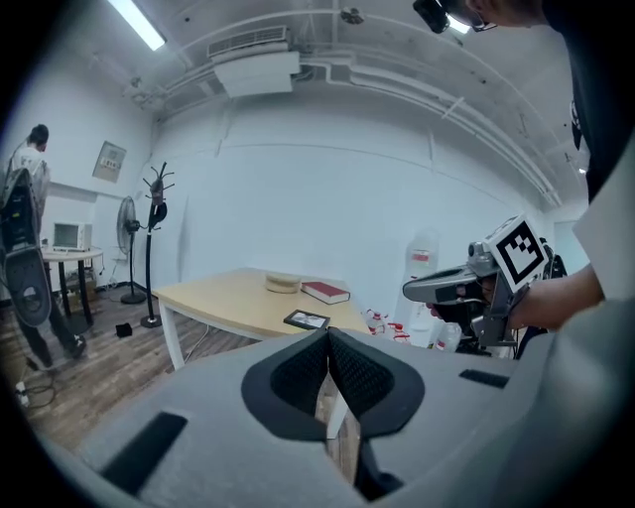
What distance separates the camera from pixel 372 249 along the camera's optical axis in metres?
1.417

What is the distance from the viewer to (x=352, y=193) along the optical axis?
1398 mm

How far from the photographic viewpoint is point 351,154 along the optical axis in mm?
1381

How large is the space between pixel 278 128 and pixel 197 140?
3.841 feet

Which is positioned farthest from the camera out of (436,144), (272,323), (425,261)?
(436,144)

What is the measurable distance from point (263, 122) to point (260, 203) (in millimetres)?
1062

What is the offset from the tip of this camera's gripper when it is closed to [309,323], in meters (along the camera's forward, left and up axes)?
(0.400, 0.049, -0.198)

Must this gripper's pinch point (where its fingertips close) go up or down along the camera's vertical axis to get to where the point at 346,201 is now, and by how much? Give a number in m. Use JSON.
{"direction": "up", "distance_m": 0.564}

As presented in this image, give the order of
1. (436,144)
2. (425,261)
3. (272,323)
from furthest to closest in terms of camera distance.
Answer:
(436,144) > (425,261) > (272,323)

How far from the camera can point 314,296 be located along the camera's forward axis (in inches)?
33.66

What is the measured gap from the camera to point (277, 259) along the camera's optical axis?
56.81 inches

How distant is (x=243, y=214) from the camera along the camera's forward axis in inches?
56.16

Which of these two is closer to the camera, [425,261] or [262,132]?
[425,261]

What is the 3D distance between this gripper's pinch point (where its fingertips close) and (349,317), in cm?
58.8

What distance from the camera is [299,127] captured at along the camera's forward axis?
54.24 inches

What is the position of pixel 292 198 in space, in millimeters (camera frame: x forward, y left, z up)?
(1413, 278, 546)

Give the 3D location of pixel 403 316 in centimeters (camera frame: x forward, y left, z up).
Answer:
(126.5, -79.1, -59.1)

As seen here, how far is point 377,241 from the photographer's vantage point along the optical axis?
1.413 m

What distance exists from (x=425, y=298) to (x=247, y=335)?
0.535 meters

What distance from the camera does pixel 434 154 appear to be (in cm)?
134.4

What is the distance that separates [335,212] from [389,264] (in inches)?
29.09

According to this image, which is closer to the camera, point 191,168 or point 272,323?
point 272,323

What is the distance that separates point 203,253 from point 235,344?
1.049 metres

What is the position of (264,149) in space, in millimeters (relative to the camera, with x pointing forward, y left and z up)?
(1393, 614, 1154)

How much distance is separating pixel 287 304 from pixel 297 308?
0.206 ft

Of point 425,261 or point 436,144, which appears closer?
point 425,261

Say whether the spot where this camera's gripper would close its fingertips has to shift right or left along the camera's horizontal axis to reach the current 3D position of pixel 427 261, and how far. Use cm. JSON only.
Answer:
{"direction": "right", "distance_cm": 93.2}
